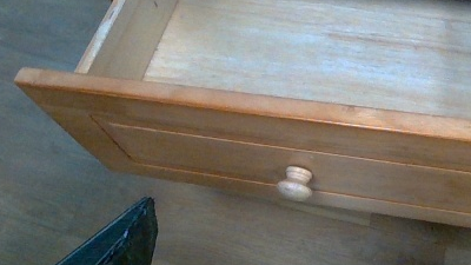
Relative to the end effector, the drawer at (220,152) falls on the left.
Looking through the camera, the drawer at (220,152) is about 0.332 meters away.
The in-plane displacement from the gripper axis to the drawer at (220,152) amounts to 0.066 meters left and 0.126 meters down.
